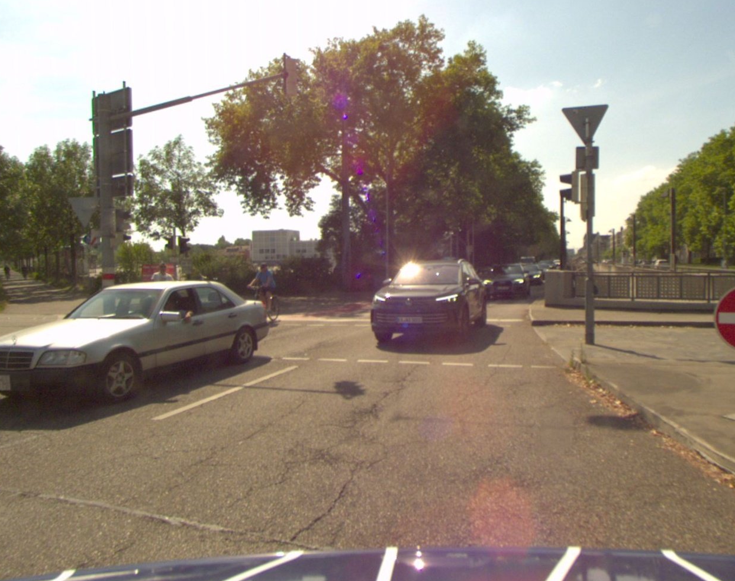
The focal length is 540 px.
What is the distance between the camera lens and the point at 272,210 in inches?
1218

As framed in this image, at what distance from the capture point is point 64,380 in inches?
238

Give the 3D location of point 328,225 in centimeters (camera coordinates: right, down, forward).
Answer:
(-244, -406, 3400)

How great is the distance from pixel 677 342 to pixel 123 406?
9.61m

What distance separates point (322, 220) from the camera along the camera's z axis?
113 feet

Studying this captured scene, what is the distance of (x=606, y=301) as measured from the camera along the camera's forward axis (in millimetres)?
14599

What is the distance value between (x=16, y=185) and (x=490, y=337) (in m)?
27.4

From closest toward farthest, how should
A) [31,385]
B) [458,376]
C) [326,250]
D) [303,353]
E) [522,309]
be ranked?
[31,385]
[458,376]
[303,353]
[522,309]
[326,250]

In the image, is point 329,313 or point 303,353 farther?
point 329,313

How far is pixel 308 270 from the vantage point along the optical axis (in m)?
30.0

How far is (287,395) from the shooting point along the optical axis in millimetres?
7279

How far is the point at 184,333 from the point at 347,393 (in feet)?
8.01

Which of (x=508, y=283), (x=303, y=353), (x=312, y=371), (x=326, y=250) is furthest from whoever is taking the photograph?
(x=326, y=250)

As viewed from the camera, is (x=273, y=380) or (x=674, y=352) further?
(x=674, y=352)

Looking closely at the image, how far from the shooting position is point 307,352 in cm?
1095

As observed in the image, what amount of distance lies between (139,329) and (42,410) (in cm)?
148

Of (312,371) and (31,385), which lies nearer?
(31,385)

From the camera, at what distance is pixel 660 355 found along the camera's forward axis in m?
8.90

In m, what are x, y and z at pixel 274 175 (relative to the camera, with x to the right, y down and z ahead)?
(-5.22, -6.52, 30.58)

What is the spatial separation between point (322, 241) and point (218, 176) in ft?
23.3

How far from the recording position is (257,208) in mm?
30816

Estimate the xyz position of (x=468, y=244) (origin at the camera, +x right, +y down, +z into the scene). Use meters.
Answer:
(11.68, -5.28, 61.23)

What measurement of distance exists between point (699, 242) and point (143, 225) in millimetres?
75540
